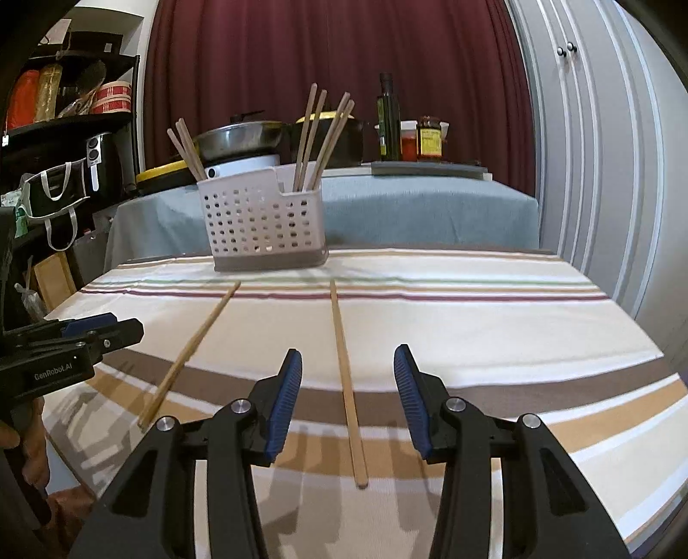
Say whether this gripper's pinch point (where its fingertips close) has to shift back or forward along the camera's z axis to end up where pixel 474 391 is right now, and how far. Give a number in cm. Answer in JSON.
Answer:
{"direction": "forward", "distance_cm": 2.3}

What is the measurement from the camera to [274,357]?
0.20 meters

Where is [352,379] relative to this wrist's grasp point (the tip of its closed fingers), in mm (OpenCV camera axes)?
(2, 25, 46)

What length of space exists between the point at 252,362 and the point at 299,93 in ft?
3.73

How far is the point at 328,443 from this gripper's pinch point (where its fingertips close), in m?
0.05

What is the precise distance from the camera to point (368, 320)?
23.9 centimetres

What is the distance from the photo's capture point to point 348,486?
10.4 centimetres

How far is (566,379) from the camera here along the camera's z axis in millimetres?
139

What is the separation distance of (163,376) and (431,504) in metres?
0.22

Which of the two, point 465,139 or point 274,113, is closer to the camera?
point 465,139

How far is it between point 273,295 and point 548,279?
365mm

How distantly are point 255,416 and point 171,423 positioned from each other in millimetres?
29

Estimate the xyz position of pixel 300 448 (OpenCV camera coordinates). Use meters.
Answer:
(-0.027, 0.089, 0.127)

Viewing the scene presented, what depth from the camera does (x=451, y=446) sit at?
0.206ft

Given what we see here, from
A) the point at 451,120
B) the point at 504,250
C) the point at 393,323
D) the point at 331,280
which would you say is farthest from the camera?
the point at 451,120

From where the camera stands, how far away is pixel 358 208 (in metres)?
0.53

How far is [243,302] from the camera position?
0.941ft

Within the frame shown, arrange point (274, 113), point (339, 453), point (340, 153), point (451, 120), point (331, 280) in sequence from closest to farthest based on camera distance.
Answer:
point (339, 453) < point (331, 280) < point (340, 153) < point (451, 120) < point (274, 113)

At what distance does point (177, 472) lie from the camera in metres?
0.05

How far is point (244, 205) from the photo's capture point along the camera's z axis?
13.15 inches

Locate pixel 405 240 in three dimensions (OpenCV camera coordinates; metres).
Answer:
(0.120, -0.104, 0.540)

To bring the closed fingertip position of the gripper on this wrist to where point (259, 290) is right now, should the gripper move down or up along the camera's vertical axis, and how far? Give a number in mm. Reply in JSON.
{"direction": "up", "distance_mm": 36}

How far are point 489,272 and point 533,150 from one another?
78.2cm

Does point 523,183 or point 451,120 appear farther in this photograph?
point 451,120

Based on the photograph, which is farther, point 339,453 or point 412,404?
point 339,453

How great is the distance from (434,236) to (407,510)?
0.52 metres

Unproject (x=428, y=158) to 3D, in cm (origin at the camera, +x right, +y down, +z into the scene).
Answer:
(20.5, -33.4, 58.8)
